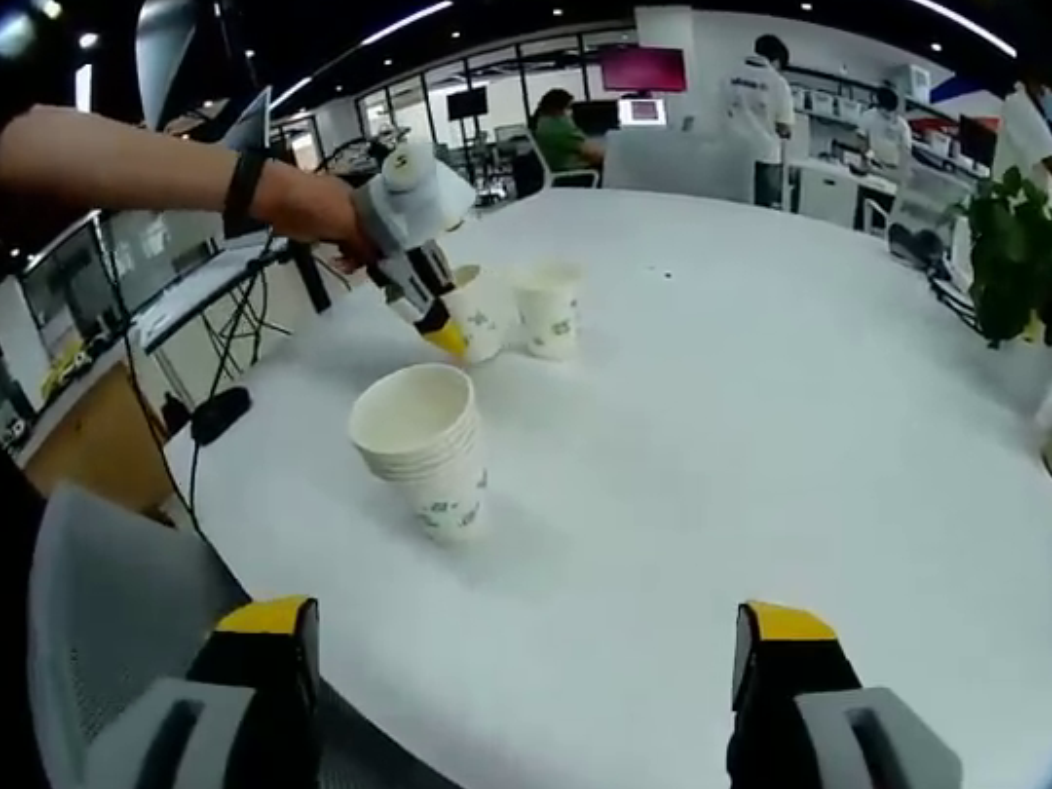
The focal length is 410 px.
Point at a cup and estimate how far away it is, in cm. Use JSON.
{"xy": [546, 289], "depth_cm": 36.4}
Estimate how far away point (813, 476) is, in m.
0.260
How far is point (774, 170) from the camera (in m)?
1.680
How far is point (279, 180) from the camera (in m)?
0.238
